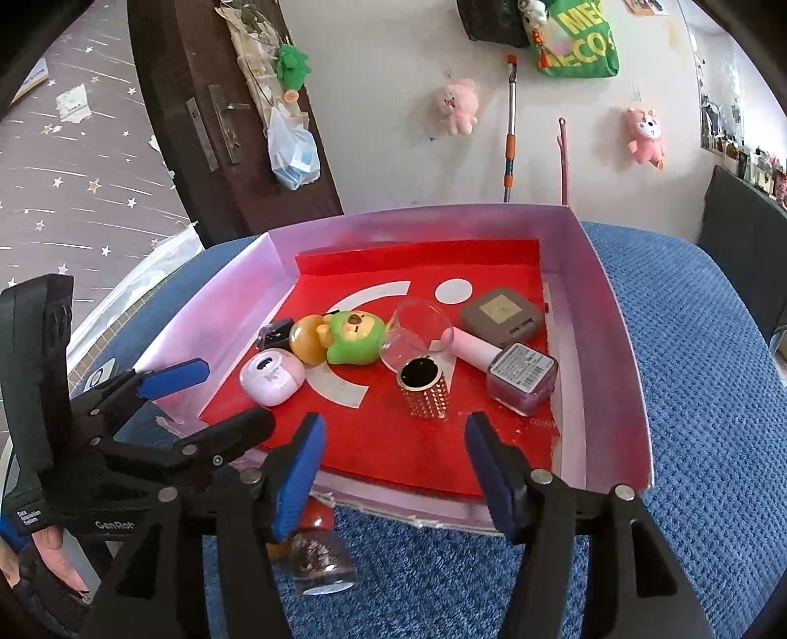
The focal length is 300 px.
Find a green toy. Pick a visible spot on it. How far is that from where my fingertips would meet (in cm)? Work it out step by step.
Where the fingertips would meet: pixel (396, 425), depth ~ 12.9 cm
Green toy: pixel (353, 335), depth ~ 20.1 cm
Forward = object depth - fingertip depth = 20.1 - 12.9 = 7.2 cm
Right of the fingertips ~ -2.8 cm
Down from the fingertips ~ -4.1 cm
Straight-line distance = sqrt(forward**2 + right**2 + down**2) = sqrt(7.2**2 + (-2.8)**2 + (-4.1)**2) = 8.7 cm
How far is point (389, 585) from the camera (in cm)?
11.1
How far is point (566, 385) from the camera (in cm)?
16.6
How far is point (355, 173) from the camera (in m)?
1.292
